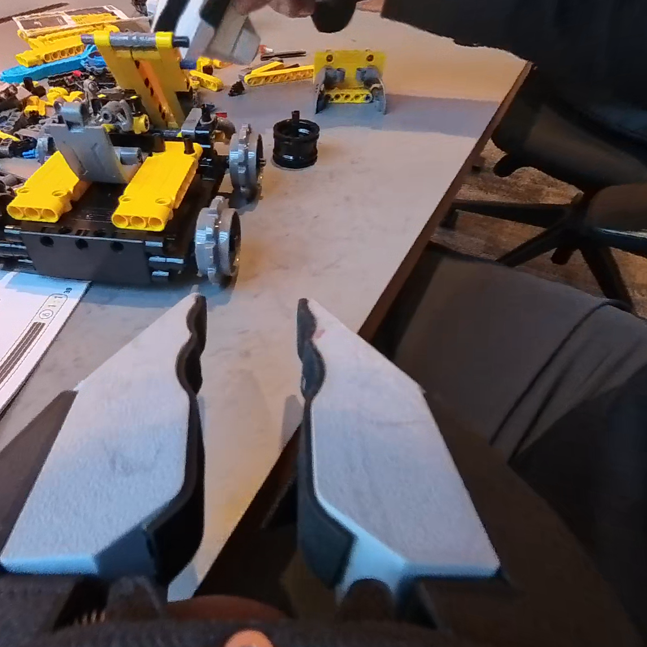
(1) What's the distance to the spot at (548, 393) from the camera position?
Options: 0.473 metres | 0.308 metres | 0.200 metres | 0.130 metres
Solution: 0.308 metres
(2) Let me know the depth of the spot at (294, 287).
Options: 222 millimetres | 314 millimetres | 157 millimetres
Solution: 222 millimetres
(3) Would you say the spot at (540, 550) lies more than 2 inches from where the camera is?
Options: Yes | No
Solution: Yes
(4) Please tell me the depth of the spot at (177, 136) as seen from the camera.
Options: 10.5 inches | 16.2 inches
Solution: 10.5 inches
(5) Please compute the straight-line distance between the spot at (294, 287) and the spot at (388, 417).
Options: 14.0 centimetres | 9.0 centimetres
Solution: 14.0 centimetres
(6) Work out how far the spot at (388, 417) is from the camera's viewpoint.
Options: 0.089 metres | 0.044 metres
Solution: 0.089 metres
